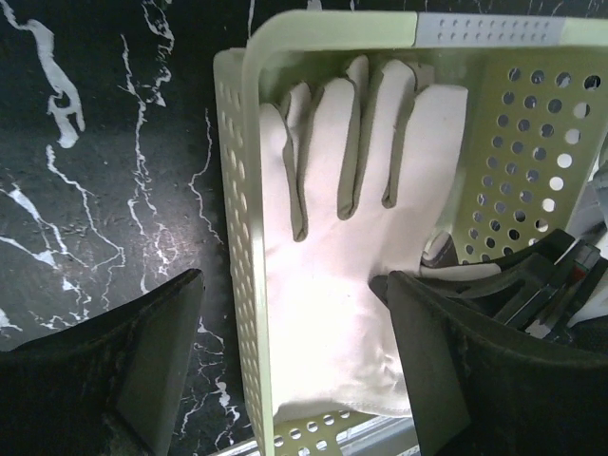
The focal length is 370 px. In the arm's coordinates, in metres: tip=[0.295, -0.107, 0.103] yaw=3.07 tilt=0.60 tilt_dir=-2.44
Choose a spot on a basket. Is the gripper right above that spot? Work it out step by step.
Basket: pixel (533, 71)
Spot straight below the gripper: (231, 203)
Offset right in the picture ≈ 0.186 m
Offset up in the picture ≈ 0.069 m
Picture right, in the arm's axes = (cos(yaw), sin(yaw)) = (cos(3.07), sin(3.07)) = (-0.997, 0.072)
Picture up, in the arm's axes = (-sin(yaw), cos(yaw)) = (-0.072, -0.997)
Move = offset right × picture right + offset up × picture up = 0.186 × (-0.997, 0.072) + 0.069 × (-0.072, -0.997) = (-0.190, -0.055) m
New position = tip + move = (0.295, -0.107) + (-0.190, -0.055) = (0.105, -0.162) m
Length of the move = √((-0.190)² + (-0.055)²) = 0.198 m
Lined up (within 0.02 m)? 0.198 ≥ 0.02, so no
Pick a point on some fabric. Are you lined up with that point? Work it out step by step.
Fabric: pixel (334, 355)
Spot straight below the gripper: (231, 203)
Offset right in the picture ≈ 0.065 m
Offset up in the picture ≈ -0.131 m
Picture right, in the arm's axes = (cos(yaw), sin(yaw)) = (cos(3.07), sin(3.07)) = (-0.997, 0.072)
Picture up, in the arm's axes = (-sin(yaw), cos(yaw)) = (-0.072, -0.997)
Move = offset right × picture right + offset up × picture up = 0.065 × (-0.997, 0.072) + (-0.131) × (-0.072, -0.997) = (-0.055, 0.135) m
New position = tip + move = (0.295, -0.107) + (-0.055, 0.135) = (0.240, 0.028) m
Length of the move = √((-0.055)² + 0.135²) = 0.146 m
Lined up (within 0.02 m)? 0.146 ≥ 0.02, so no
